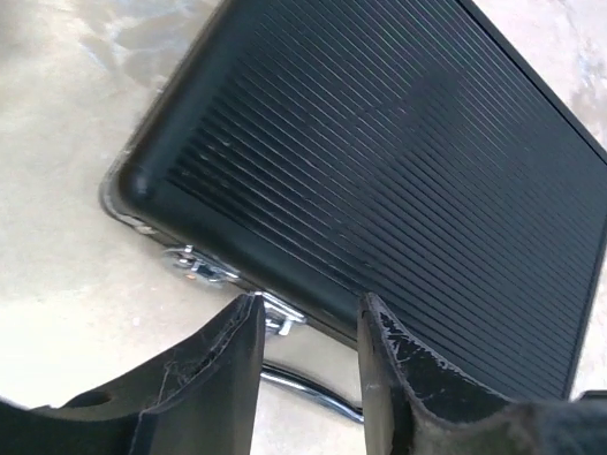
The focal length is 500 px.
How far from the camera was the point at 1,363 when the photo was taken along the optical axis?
8.47 inches

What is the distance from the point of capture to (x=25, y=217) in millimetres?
223

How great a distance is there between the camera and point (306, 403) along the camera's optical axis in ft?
0.930

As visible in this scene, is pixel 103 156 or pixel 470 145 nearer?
pixel 103 156

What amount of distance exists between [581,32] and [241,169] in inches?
16.07

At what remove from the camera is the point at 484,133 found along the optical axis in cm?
27.5

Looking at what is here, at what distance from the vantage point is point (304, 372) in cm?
28.2

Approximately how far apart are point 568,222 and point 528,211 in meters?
0.041

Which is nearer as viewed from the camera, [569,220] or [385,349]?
[385,349]

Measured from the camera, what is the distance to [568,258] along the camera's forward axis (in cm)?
30.8

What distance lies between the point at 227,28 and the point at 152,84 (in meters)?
0.064

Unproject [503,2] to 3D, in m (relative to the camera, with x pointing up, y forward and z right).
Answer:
(0.184, 0.391, 0.164)

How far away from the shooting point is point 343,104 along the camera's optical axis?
229 millimetres

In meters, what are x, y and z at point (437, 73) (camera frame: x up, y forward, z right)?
(0.083, 0.260, 0.072)

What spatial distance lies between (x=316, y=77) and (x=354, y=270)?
89 millimetres

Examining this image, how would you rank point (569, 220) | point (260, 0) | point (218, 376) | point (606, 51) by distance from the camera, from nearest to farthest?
point (218, 376) → point (260, 0) → point (569, 220) → point (606, 51)

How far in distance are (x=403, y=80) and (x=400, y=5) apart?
3.9 centimetres

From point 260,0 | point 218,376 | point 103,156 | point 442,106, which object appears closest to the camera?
point 218,376

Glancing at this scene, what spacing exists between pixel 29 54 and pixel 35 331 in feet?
0.401

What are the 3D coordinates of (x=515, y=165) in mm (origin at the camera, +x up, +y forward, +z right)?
(37, 287, 127)

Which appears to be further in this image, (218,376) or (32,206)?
(32,206)

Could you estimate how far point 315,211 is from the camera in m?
0.220

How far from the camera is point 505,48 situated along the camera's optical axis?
287 mm
